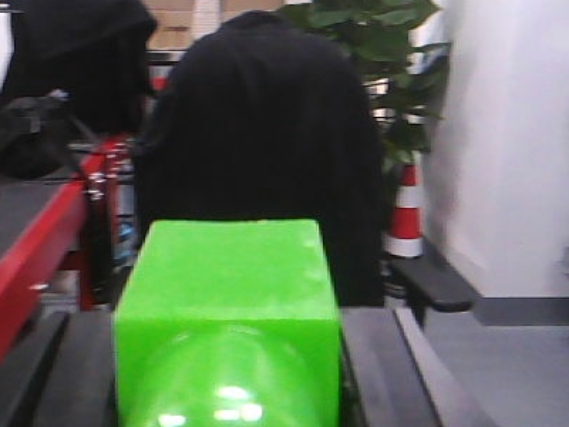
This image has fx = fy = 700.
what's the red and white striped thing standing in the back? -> a traffic cone
I want to know how far point (480,69) is from the camera. I need it in meters. Number only. -> 2.59
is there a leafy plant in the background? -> yes, there's a leafy green plant near the white wall.
So how far away from us is the green block at (224,279) in this picture in meters? Number only. -> 0.10
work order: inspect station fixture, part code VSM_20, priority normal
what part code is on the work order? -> the part code on the work order is VSM_20.
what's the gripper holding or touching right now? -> a bright green block
